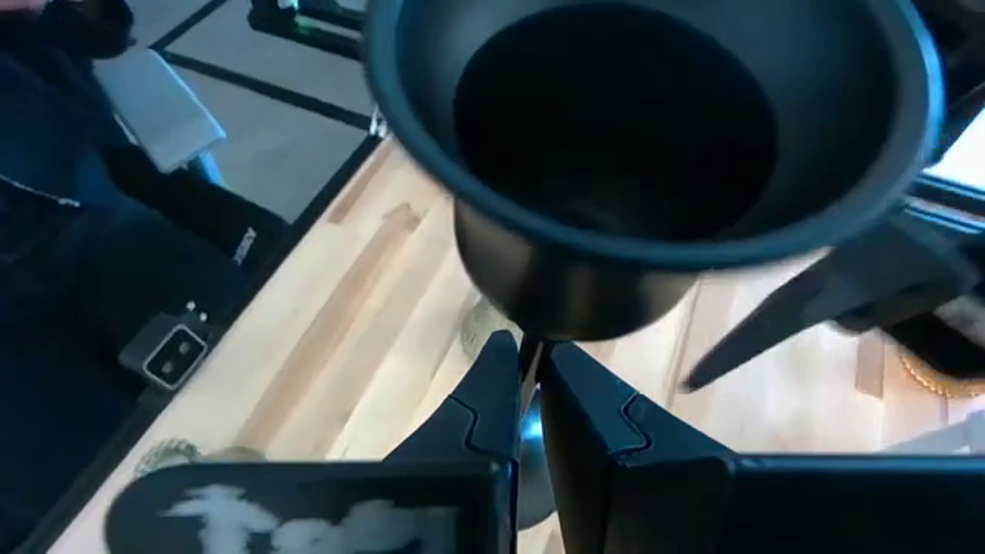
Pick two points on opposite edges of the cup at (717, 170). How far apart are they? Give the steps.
True size ≈ 5.4 cm
Edges: (425, 170), (919, 170)
Size in pixels = 919 - 425 = 494 px
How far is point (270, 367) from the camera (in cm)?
42.9
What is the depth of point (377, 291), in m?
0.47
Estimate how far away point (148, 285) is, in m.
0.67
